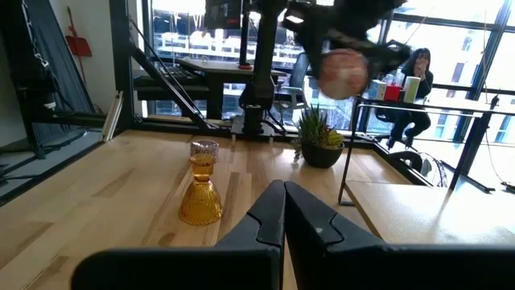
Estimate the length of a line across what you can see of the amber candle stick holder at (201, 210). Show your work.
Actual size ≈ 12.4 cm
Opposite edges: (198, 224), (213, 142)
Size in pixels = √((213 - 198)² + (224 - 142)²) = 83 px
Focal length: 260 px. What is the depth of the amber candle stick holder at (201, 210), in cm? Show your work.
Depth = focal length · actual size / size in pixels = 260 · 12.4 / 83 = 38.8 cm
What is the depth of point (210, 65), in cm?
134.6
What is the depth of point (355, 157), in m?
0.71
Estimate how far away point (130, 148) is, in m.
0.63
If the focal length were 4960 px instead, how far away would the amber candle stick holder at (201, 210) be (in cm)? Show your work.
Depth = focal length · actual size / size in pixels = 4960 · 12.4 / 83 = 741.0 cm
